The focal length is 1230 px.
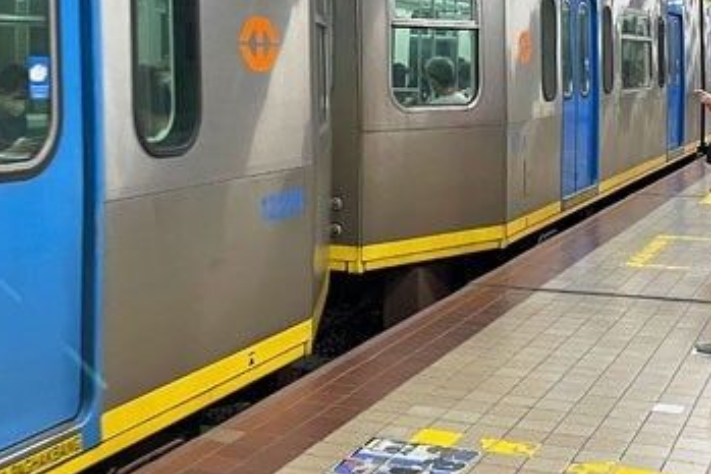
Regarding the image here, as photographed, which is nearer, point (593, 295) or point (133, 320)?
point (133, 320)

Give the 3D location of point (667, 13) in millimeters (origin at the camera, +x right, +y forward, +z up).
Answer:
(4313, 16919, 3102)

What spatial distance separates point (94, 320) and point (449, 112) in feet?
16.0

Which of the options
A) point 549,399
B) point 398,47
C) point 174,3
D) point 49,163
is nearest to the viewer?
point 49,163

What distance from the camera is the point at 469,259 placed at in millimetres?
9763

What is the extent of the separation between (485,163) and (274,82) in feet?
12.5

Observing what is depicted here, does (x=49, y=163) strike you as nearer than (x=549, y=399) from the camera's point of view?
Yes

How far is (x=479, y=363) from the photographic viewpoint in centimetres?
681

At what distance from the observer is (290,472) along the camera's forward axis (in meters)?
5.04

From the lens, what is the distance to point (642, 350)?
712cm

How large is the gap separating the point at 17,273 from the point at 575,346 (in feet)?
13.1

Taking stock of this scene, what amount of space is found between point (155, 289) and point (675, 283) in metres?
5.32

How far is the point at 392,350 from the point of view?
7.08m

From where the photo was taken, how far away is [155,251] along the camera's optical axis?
4.80 meters

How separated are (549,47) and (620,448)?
5.93 m

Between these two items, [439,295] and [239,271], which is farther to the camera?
[439,295]

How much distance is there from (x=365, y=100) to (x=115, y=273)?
12.8 ft

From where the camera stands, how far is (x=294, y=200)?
6.06 m

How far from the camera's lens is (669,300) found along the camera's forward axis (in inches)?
336

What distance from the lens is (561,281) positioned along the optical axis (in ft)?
30.1

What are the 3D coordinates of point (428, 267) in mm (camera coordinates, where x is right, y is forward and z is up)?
(535, 9063, -219)

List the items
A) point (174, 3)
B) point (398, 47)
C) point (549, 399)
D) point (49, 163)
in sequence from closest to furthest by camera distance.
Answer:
1. point (49, 163)
2. point (174, 3)
3. point (549, 399)
4. point (398, 47)

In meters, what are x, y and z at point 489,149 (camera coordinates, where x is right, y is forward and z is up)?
(1.02, 9.33, 0.67)
